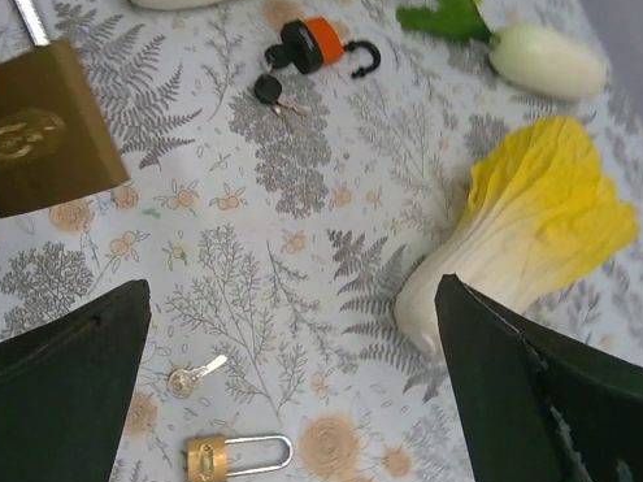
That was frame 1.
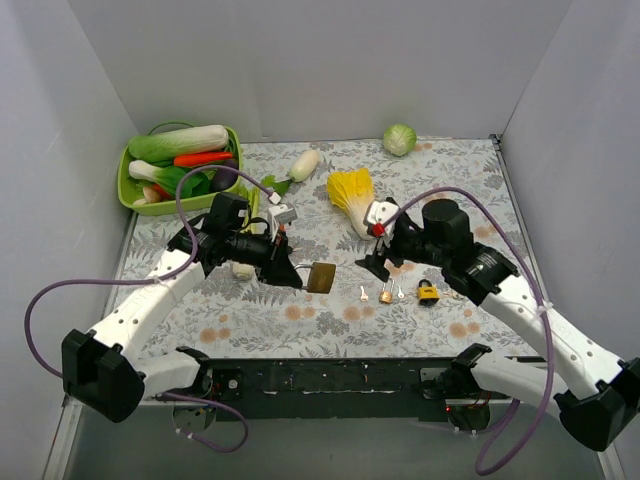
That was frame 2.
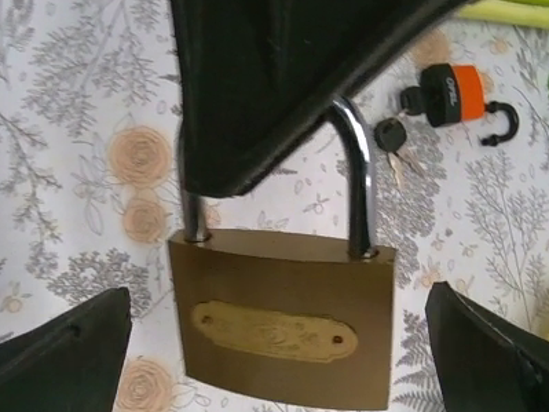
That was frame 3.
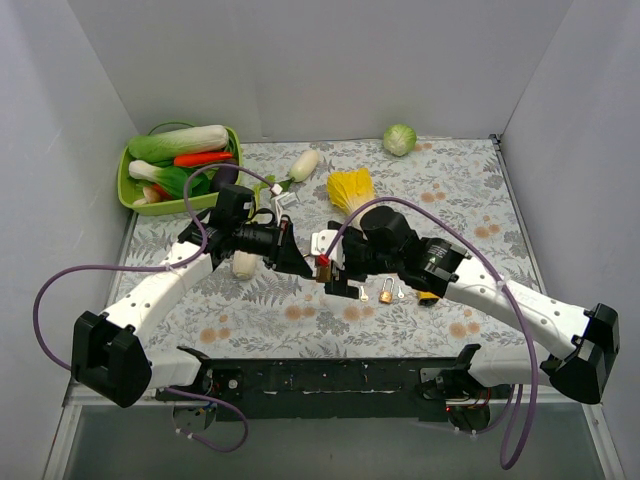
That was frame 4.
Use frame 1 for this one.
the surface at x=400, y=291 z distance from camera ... 39.0 centimetres.
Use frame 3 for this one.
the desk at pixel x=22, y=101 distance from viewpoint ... 33.1 centimetres.
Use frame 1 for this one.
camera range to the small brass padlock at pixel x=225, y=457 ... 34.1 centimetres.
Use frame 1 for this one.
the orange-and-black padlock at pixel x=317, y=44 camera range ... 43.1 centimetres.
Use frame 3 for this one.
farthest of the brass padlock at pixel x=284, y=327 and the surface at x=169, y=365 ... The surface at x=169, y=365.
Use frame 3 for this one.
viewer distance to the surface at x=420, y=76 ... 41.8 centimetres.
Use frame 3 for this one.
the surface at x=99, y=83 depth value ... 34.6 centimetres.
